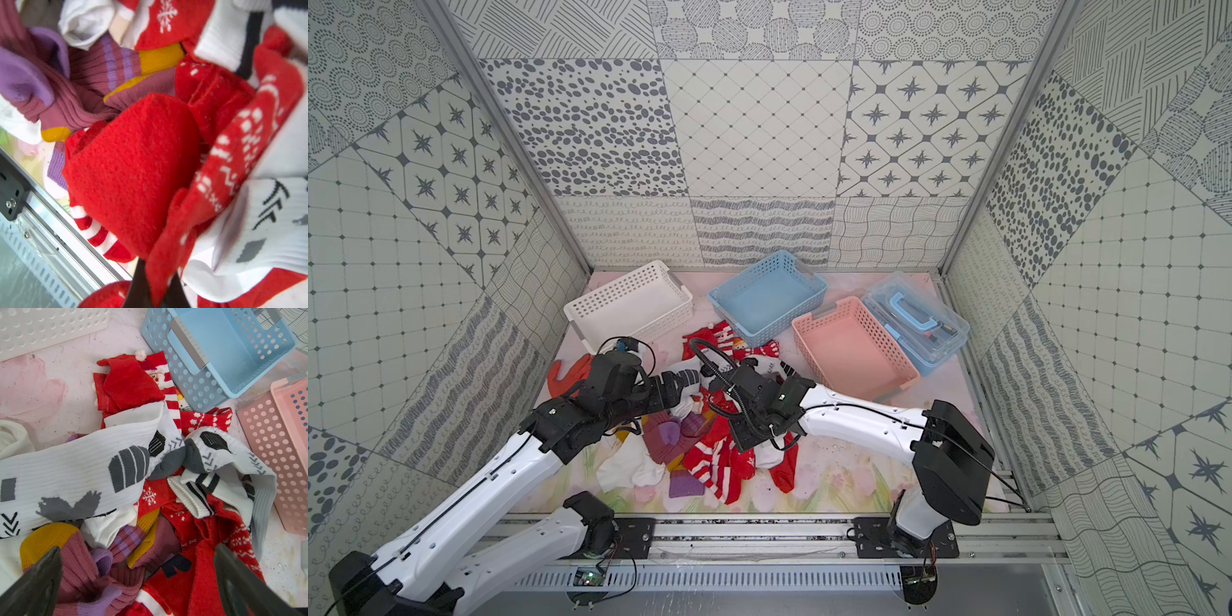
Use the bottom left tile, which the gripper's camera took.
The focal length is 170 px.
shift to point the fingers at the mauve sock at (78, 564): 53 mm to the left, then 63 mm down
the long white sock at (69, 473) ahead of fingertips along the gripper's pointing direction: 97 mm
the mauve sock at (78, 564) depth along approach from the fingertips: 37 mm
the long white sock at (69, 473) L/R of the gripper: Left
